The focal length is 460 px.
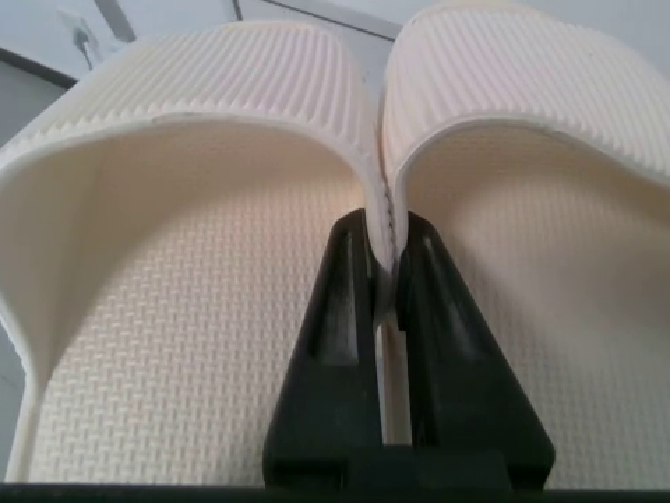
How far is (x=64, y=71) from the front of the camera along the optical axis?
84.9 centimetres

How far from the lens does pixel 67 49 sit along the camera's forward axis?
0.788m

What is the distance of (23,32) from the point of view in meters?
0.815

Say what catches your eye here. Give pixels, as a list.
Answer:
- cream slippers (186, 292)

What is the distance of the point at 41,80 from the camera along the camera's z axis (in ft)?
2.999
